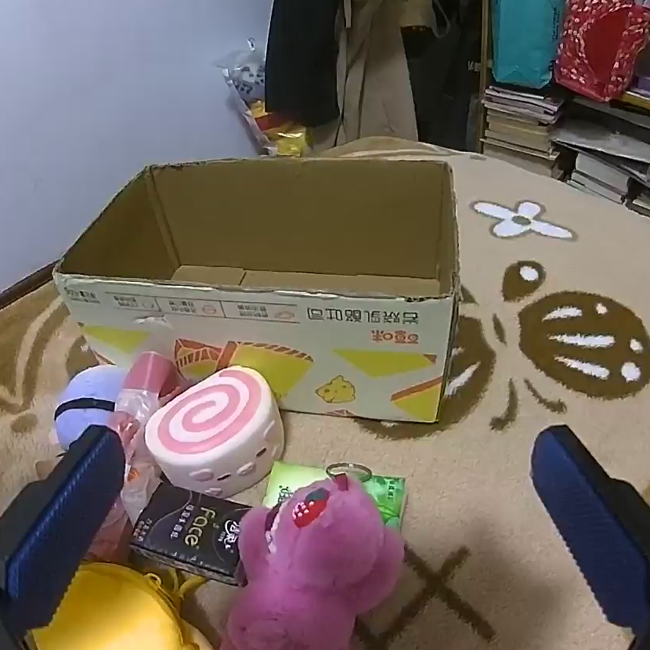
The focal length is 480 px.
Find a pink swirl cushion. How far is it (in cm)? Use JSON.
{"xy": [214, 428], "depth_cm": 25.4}
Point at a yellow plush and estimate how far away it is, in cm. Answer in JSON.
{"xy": [120, 632], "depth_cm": 16.8}
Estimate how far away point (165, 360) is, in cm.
29.6
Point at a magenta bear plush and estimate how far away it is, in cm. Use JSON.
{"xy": [308, 585], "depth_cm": 17.9}
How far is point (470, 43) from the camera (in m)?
1.14
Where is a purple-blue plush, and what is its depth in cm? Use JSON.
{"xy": [88, 401], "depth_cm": 27.2}
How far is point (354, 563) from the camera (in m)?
0.18
